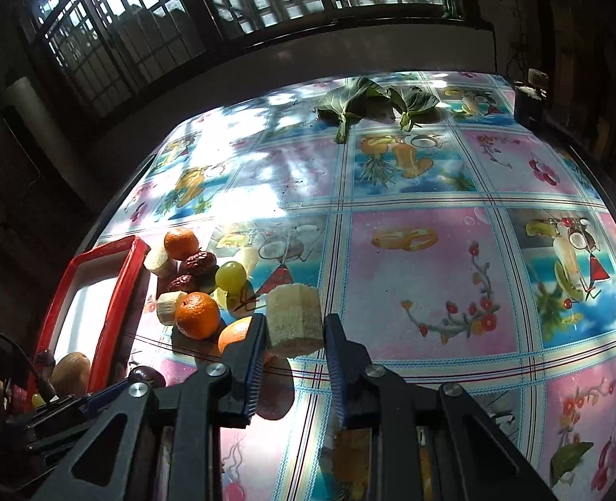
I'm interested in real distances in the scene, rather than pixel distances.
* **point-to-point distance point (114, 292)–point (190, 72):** 1431 mm
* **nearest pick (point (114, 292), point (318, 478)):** point (318, 478)
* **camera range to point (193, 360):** 175 mm
